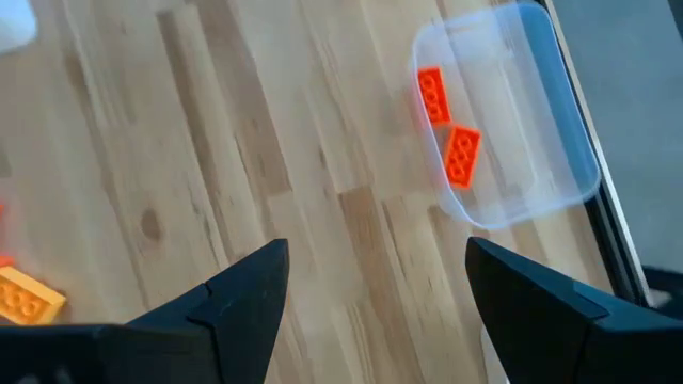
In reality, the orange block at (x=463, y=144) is 0.03 metres wide.
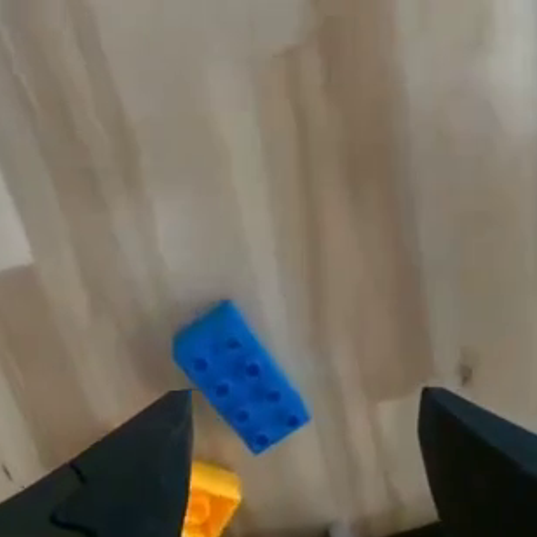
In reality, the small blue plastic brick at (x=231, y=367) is 0.03 metres wide.
